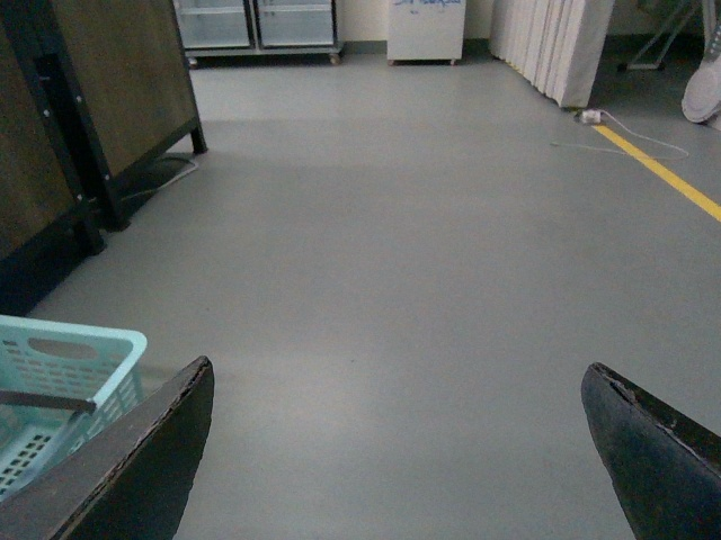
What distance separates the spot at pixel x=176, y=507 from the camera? approximately 8.3 cm
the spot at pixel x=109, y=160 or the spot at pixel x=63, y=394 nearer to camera the spot at pixel x=63, y=394
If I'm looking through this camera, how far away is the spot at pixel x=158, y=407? approximately 8.0 cm
